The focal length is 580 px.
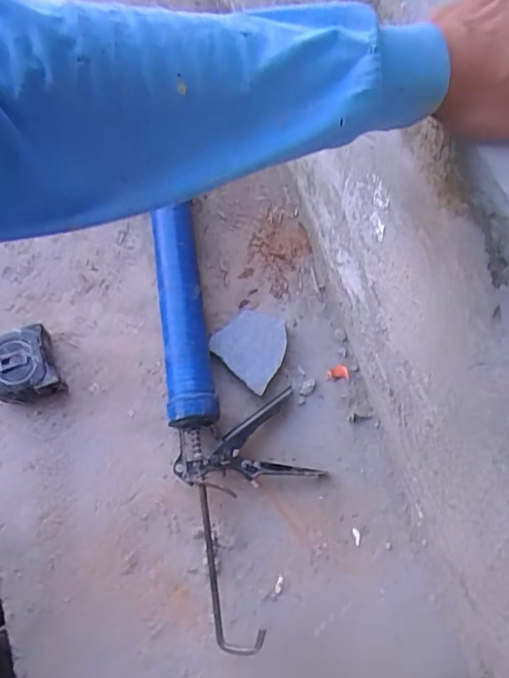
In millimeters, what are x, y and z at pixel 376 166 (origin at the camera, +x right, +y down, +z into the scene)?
(106, -151, 506)

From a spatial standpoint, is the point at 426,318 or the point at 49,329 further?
the point at 49,329

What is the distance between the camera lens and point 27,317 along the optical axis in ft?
2.40

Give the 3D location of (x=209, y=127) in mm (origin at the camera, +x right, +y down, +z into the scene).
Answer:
(-24, -110, 301)

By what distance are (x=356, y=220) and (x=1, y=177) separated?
38.5 centimetres

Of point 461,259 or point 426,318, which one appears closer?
point 461,259

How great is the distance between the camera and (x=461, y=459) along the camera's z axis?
51.7 cm

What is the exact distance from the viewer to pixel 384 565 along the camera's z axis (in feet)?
2.11

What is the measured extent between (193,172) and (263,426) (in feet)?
1.41

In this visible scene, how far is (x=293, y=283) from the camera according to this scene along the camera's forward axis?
2.480ft

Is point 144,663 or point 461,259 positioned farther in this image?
point 144,663

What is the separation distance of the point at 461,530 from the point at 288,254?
396 mm

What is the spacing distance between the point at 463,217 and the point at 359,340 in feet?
1.02

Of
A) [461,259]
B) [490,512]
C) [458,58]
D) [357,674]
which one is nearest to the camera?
[458,58]

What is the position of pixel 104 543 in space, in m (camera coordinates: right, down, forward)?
(-0.169, 0.230, 0.644)

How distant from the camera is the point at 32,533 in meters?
0.65

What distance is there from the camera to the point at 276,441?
681 mm

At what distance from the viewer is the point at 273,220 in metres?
0.79

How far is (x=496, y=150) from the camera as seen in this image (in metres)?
0.35

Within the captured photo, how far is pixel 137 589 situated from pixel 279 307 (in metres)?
0.37

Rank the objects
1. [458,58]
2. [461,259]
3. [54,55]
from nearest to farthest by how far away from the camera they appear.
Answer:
[54,55]
[458,58]
[461,259]

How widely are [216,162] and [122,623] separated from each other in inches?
20.58

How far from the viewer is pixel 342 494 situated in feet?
2.19
